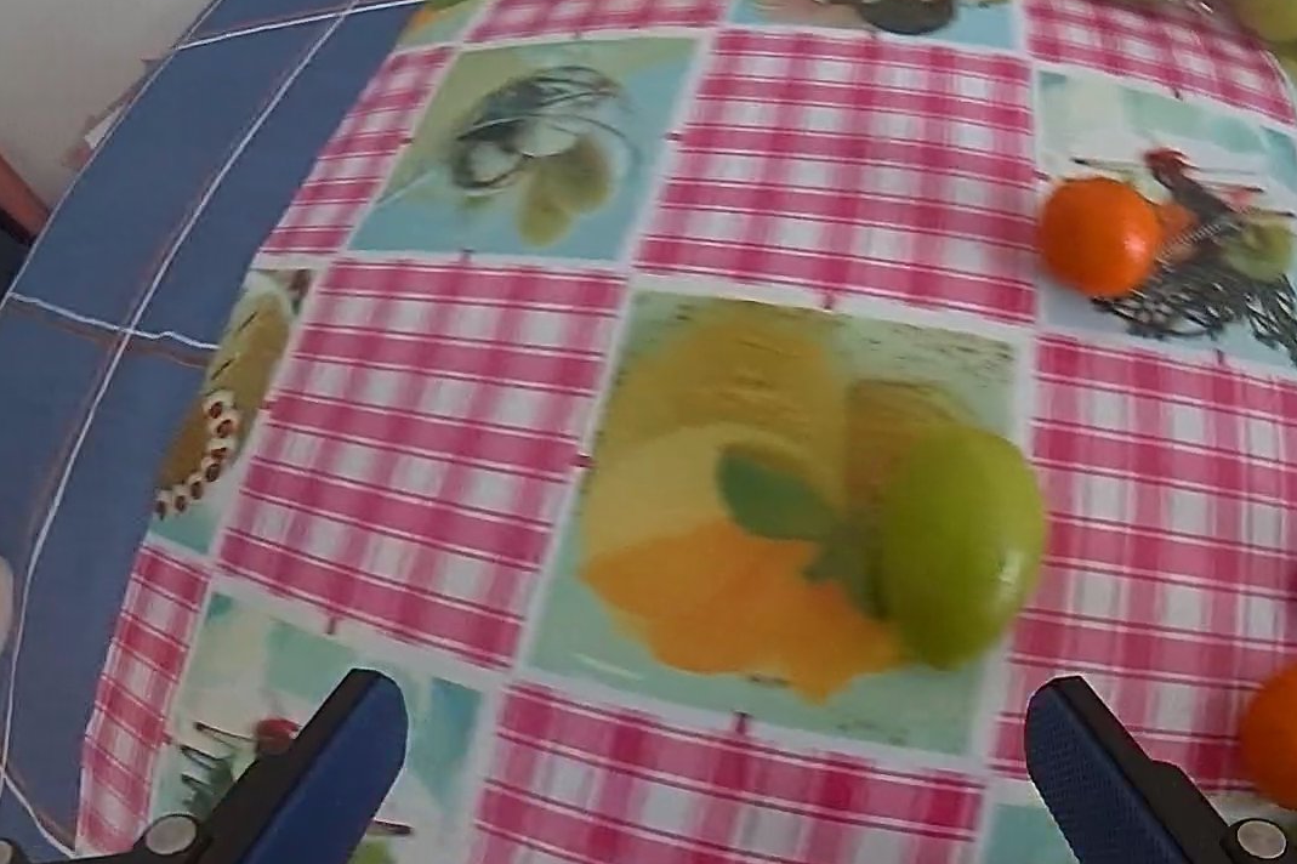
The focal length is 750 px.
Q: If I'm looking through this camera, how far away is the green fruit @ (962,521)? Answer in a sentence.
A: In this image, the depth of the green fruit @ (962,521) is roughly 151 millimetres.
